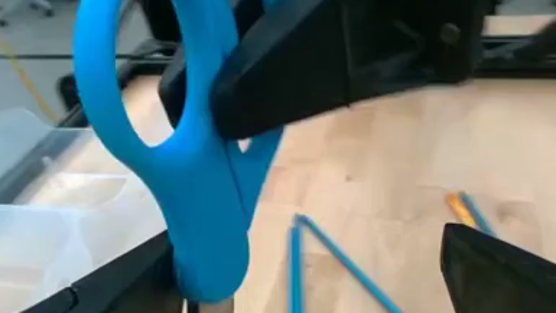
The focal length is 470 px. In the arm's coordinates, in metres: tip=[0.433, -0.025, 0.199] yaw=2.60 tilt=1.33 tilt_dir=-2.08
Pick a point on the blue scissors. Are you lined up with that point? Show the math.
Blue scissors: pixel (182, 111)
Spot straight below the gripper: below the picture
Error right in the picture: about -0.023 m
Error up in the picture: about 0.000 m
Picture right, in the arm's axes = (cos(yaw), sin(yaw)) = (cos(2.60), sin(2.60)) = (-0.857, 0.516)
Picture up, in the arm's axes = (-sin(yaw), cos(yaw)) = (-0.516, -0.857)
Move = error right * picture right + error up * picture up = -0.023 * (-0.857, 0.516) + 0.000 * (-0.516, -0.857) = (0.020, -0.012) m
Goal = tip + move = (0.433, -0.025) + (0.020, -0.012) = (0.453, -0.037) m
Distance to move = sqrt(0.020^2 + (-0.012)^2) = 0.023 m
Lined up (within 0.02 m)? 0.023 >= 0.02, so no
